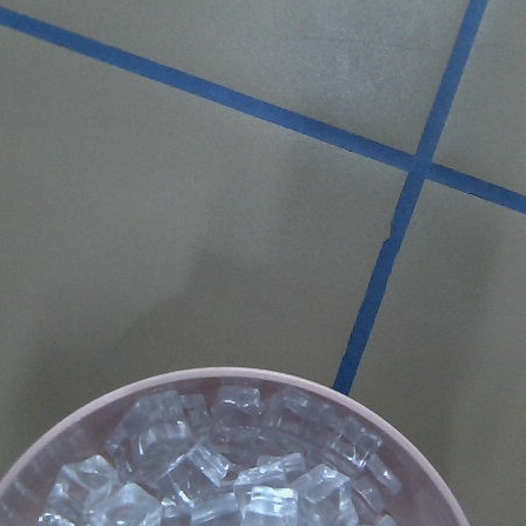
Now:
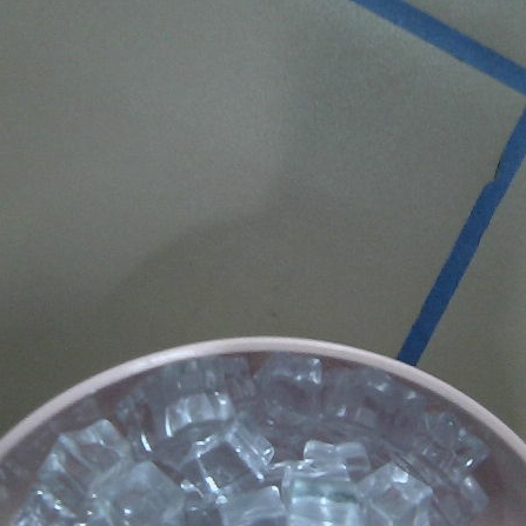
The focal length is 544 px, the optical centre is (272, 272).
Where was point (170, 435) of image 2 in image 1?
[142, 454]
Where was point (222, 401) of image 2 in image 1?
[182, 426]
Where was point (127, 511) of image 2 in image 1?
[119, 522]
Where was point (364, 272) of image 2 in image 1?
[297, 320]
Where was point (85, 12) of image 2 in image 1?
[65, 149]
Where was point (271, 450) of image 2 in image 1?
[229, 465]
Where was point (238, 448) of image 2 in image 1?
[201, 466]
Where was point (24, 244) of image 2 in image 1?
[29, 327]
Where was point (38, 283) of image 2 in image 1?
[42, 356]
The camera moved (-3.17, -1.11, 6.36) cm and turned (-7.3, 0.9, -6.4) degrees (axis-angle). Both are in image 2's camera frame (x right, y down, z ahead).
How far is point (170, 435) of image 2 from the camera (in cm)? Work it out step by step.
Match in image 1: (142, 454)
Lens distortion: small
Without the rotation = (142, 454) rotated by (7.3, -0.9, 6.4) degrees = (122, 365)
Parallax in y = 365 - 435 = -70 px
Pixels from centre = 365 - 272 = 93 px
Depth = (focal length × move down - pixels from centre × move ahead) / parallax = (544 × (-1.11) - 93 × 6.36) / (-70) = (-603.84 - 591.48) / (-70) = -1195.32 / (-70) = 17.1 cm
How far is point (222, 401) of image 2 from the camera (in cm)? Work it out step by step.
Match in image 1: (182, 426)
Lens distortion: small
Without the rotation = (182, 426) rotated by (7.3, -0.9, 6.4) degrees = (163, 343)
Parallax in x = 163 - 222 = -59 px
Pixels from centre = 163 - 272 = -109 px
Depth = (focal length × move right - pixels from centre × move ahead) / parallax = (544 × (-3.17) - (-109) × 6.36) / (-59) = (-1724.48 - (-693.24)) / (-59) = -1031.24 / (-59) = 17.5 cm
